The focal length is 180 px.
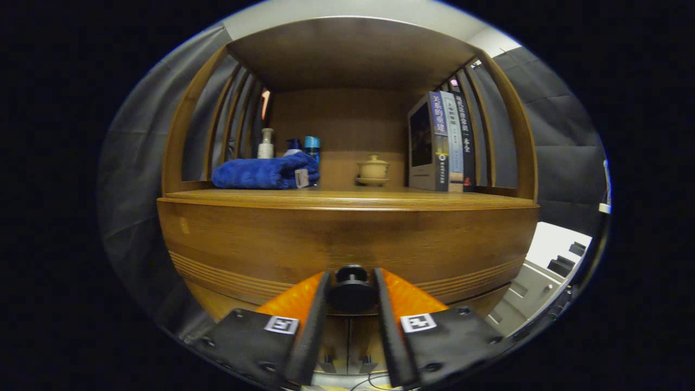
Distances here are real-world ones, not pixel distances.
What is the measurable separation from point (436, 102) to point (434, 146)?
0.12 meters

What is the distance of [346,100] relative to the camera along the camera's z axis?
1.712 ft

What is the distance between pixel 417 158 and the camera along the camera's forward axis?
43.2 cm

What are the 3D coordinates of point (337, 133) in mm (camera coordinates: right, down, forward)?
(-44, -261, 542)

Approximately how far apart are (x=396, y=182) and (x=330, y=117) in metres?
0.34

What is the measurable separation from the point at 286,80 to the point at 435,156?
559 millimetres

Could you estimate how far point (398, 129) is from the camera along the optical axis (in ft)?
1.75

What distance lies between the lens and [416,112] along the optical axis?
419mm

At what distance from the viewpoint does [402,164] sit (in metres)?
0.55

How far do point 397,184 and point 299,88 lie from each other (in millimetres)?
547

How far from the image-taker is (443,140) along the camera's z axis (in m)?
0.32

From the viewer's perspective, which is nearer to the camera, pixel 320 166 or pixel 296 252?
pixel 296 252

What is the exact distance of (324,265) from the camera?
153 mm

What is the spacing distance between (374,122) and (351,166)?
19.2 cm

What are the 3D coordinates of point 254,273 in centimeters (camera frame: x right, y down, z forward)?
(-10.3, 8.7, 15.4)

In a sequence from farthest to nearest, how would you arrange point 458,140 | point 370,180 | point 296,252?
point 370,180, point 458,140, point 296,252

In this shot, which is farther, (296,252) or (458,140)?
(458,140)

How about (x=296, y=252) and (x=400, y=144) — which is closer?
(x=296, y=252)

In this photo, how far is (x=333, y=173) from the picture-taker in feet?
1.85

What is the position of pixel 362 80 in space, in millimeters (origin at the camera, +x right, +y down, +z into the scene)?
(38, -481, 469)

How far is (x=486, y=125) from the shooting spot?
28.8cm

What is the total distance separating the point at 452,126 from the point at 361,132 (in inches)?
11.95

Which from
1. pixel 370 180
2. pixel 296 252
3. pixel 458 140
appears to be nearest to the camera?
pixel 296 252
